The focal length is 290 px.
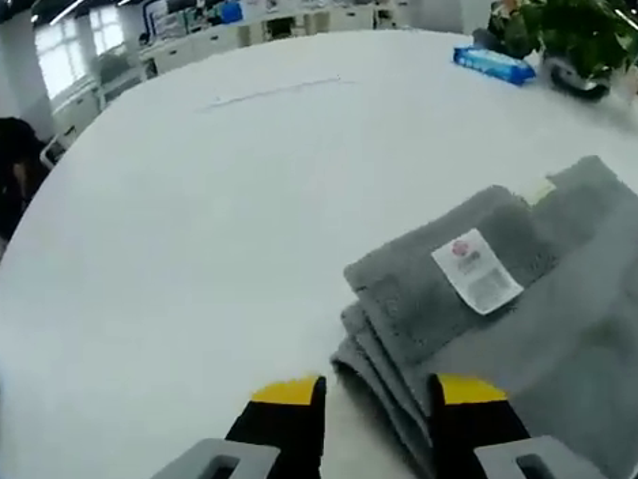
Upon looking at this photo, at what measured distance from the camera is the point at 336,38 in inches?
27.83

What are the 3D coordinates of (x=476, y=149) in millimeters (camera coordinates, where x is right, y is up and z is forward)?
(154, 94, 249)

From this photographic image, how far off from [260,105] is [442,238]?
33.4 cm

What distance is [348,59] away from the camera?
0.51 metres

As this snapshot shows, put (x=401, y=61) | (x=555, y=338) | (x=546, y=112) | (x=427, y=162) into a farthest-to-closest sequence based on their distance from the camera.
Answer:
(x=401, y=61) → (x=546, y=112) → (x=427, y=162) → (x=555, y=338)

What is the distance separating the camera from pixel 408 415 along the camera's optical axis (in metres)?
0.10

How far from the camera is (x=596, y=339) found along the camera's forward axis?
0.09 m

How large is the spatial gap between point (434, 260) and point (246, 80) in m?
0.50

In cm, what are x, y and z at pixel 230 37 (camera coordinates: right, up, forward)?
(-84.6, 171.5, 195.9)

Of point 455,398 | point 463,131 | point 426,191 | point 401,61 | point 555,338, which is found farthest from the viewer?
point 401,61

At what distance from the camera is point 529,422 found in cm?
8.0

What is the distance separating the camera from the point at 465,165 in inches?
9.10

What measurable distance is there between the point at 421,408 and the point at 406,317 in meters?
0.04

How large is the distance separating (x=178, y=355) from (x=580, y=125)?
58.1cm

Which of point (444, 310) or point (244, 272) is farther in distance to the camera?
point (244, 272)

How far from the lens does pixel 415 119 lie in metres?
0.30

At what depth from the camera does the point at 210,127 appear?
35.0cm

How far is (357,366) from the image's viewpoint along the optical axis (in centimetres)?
12.0

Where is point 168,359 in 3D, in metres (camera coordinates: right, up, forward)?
(-0.096, -0.070, 0.149)

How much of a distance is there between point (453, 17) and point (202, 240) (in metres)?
2.49

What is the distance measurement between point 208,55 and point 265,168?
8.200 ft

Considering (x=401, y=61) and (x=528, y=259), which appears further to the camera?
(x=401, y=61)
